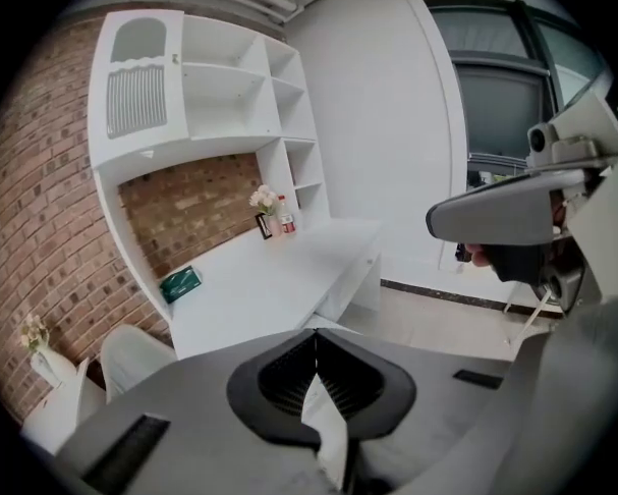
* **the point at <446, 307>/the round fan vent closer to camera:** no round fan vent in this image
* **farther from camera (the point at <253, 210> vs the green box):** the point at <253, 210>
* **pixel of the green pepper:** not in view
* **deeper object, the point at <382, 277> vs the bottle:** the point at <382, 277>
